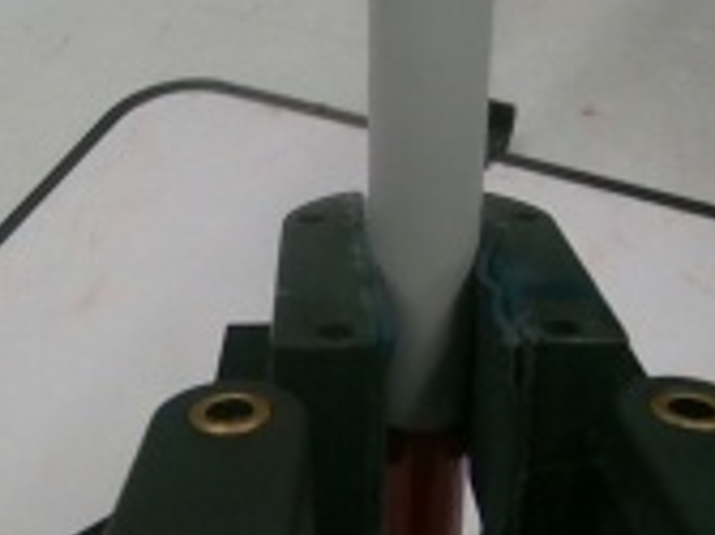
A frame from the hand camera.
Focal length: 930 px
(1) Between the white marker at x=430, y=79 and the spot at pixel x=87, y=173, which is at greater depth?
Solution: spot at pixel x=87, y=173
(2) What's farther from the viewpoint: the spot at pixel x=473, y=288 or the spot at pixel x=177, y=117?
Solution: spot at pixel x=177, y=117
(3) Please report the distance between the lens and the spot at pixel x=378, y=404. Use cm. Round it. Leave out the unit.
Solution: 8
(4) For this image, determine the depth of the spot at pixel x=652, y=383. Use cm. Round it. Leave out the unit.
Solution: 8
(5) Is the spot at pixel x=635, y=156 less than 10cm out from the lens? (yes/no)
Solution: no
